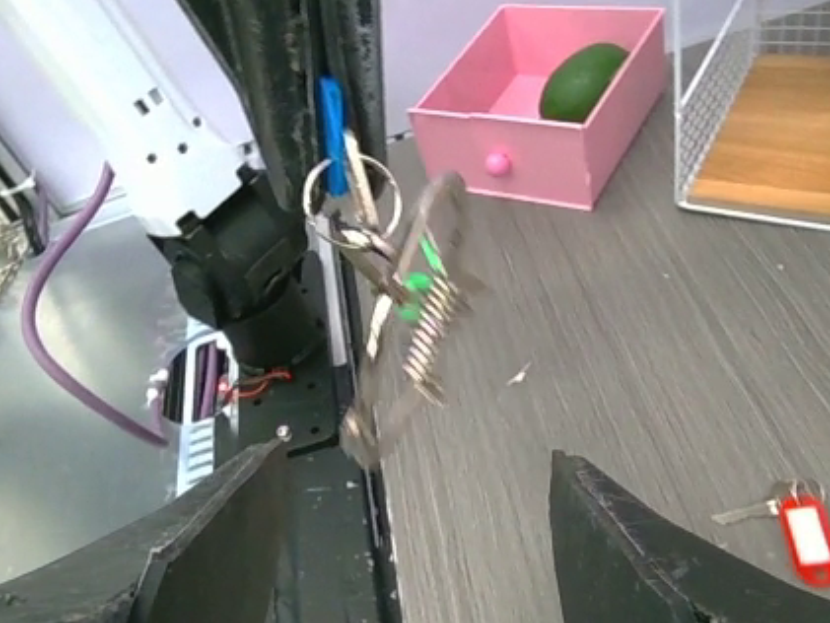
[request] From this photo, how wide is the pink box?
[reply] 190 millimetres
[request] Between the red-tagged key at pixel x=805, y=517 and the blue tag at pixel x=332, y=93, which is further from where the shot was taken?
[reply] The red-tagged key
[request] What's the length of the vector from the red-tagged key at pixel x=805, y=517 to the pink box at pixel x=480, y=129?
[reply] 355 millimetres
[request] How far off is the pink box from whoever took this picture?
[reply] 582 millimetres
